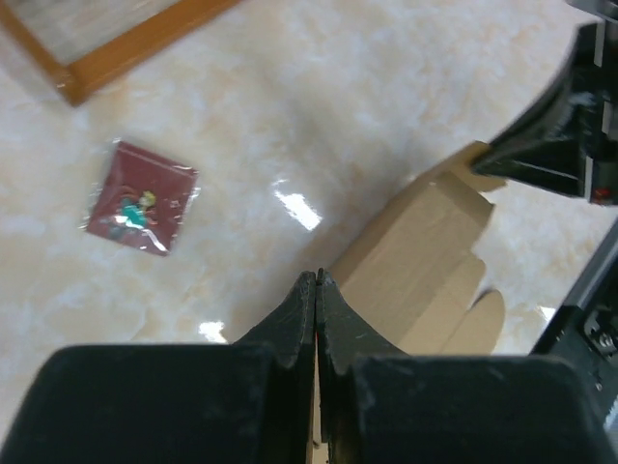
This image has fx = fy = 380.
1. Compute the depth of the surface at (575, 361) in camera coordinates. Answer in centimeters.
~42.4 cm
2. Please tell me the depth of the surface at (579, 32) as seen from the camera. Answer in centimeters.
~20.3 cm
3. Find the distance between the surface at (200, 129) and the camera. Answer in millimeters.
~301 mm
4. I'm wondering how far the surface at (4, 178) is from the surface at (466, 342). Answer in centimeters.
~41.2 cm
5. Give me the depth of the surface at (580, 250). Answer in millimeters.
~445 mm
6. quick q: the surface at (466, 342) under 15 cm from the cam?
no
